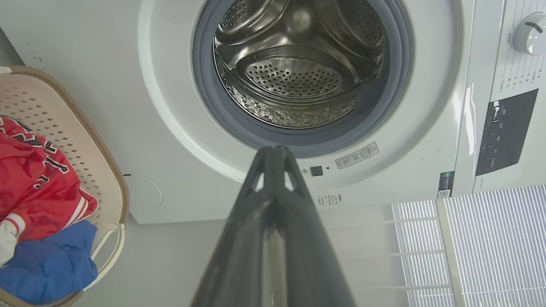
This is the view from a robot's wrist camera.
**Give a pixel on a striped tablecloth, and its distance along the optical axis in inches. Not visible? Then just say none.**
none

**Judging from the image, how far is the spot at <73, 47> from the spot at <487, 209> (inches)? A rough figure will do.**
Looks like 77in.

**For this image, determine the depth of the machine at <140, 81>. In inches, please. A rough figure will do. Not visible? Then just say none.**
Depth: 19in.

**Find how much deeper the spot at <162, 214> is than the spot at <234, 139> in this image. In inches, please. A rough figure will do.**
That's about 5in.

